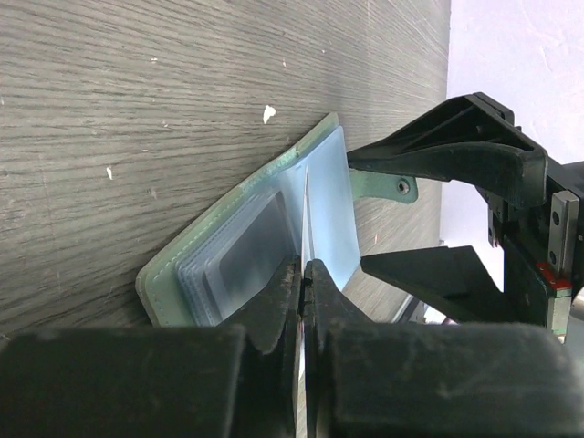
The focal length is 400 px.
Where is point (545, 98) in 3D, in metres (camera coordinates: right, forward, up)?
(0.372, 0.560, 0.177)

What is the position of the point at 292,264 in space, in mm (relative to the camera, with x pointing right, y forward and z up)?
(0, 136, -16)

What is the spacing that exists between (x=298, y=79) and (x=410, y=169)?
7.2 cm

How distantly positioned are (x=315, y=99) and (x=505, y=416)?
0.649ft

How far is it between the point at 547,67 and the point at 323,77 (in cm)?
50.5

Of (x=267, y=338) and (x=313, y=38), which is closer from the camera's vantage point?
(x=267, y=338)

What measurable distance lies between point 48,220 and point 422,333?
0.093m

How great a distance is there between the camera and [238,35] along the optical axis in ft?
0.496

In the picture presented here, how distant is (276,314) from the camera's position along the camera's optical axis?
3.54 inches

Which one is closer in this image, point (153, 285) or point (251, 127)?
point (153, 285)

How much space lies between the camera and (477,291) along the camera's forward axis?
8.77 inches

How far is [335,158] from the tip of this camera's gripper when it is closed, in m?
0.087

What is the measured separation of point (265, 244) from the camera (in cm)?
15.8

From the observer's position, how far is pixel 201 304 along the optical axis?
5.14 inches

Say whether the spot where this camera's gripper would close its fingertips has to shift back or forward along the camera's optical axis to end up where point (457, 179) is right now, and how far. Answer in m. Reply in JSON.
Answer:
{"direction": "forward", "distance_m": 0.034}

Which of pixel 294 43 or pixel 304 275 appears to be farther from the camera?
pixel 294 43

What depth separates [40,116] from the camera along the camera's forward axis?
0.300 ft

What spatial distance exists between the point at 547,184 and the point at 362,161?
0.093m

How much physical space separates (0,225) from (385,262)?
0.726ft

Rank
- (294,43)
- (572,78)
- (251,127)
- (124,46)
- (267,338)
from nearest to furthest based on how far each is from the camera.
1. (267,338)
2. (124,46)
3. (251,127)
4. (294,43)
5. (572,78)

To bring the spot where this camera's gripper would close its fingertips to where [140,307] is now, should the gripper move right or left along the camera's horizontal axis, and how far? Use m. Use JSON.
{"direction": "left", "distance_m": 0.049}

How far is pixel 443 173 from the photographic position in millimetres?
187

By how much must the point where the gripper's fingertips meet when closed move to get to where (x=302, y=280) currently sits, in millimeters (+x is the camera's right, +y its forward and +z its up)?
(0, -30, 0)

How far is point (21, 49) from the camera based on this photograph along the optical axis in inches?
3.43

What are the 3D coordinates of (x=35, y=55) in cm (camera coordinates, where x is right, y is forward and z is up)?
(-5.7, 8.9, 3.6)

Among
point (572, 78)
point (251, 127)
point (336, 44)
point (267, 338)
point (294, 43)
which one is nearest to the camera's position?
point (267, 338)

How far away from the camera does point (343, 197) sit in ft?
0.754
